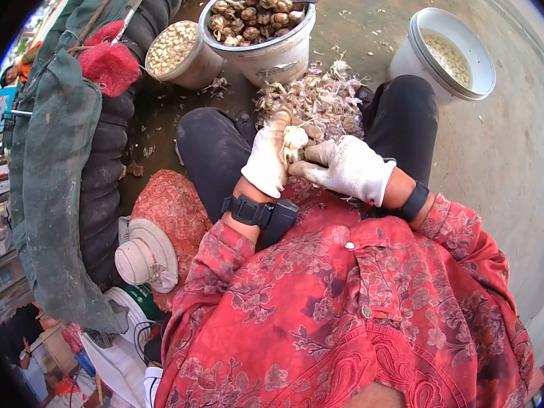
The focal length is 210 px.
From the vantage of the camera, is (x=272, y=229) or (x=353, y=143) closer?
(x=353, y=143)

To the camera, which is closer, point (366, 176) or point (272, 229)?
point (366, 176)

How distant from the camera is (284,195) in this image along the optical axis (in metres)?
0.396

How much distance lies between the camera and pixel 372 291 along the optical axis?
0.521 ft

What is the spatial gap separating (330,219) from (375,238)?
9.5 centimetres

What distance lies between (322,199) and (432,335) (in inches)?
10.41

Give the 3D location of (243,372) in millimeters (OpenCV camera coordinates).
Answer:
(-28, 143, 134)

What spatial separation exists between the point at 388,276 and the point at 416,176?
0.725 feet

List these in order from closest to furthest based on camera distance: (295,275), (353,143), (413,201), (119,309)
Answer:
1. (295,275)
2. (413,201)
3. (353,143)
4. (119,309)

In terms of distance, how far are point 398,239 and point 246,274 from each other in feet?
0.597

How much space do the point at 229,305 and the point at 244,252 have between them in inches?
4.04

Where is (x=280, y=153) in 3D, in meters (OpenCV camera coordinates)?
(0.012, -0.068, 0.280)

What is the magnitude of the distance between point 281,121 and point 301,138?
0.120 ft

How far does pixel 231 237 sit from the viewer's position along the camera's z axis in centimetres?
28.9

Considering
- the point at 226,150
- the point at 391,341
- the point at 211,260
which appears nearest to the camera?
the point at 391,341

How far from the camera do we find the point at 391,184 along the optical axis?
0.231m

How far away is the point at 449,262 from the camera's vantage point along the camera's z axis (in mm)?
188

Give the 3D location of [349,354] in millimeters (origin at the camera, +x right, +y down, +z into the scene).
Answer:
(54, 110, 116)

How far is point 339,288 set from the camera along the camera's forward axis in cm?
18.6

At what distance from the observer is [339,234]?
234 millimetres

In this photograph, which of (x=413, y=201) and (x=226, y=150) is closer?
(x=413, y=201)

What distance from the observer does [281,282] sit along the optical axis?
7.92 inches

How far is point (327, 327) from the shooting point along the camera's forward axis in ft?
0.508
